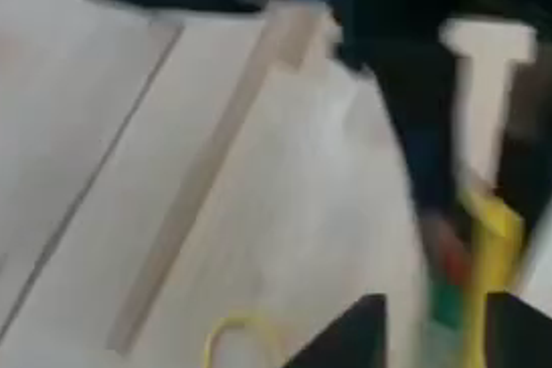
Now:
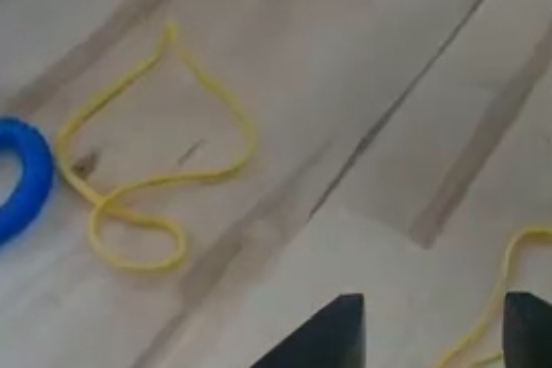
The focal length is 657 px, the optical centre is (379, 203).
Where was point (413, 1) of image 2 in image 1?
[90, 57]
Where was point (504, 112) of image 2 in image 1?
[197, 186]
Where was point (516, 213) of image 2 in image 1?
[214, 299]
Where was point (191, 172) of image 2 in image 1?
out of view
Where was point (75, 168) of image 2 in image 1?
out of view
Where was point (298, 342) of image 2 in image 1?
on the gripper
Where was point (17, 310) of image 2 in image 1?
out of view
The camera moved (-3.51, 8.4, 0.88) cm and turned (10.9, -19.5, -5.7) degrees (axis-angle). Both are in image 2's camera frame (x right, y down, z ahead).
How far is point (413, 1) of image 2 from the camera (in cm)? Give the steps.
Match in image 1: (90, 57)
Lens distortion: small
Without the rotation = (90, 57) rotated by (-10.9, 19.5, 5.7) degrees = (342, 177)
Shift in y = 177 - 1 = 176 px
Pixels from centre = 177 - 203 = -26 px
Depth = (focal length * move down - pixels from centre * move ahead) / shift = (657 * 8.4 - (-26) * 0.88) / 176 = (5518.8 - (-22.88)) / 176 = 5541.68 / 176 = 31.5 cm
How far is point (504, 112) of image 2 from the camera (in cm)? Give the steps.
Match in image 1: (197, 186)
Lens distortion: small
Without the rotation = (197, 186) rotated by (-10.9, 19.5, 5.7) degrees = (421, 305)
Shift in y = 305 - 112 = 193 px
Pixels from centre = 305 - 203 = 102 px
Depth = (focal length * move down - pixels from centre * move ahead) / shift = (657 * 8.4 - 102 * 0.88) / 193 = (5518.8 - 89.76) / 193 = 5429.04 / 193 = 28.1 cm
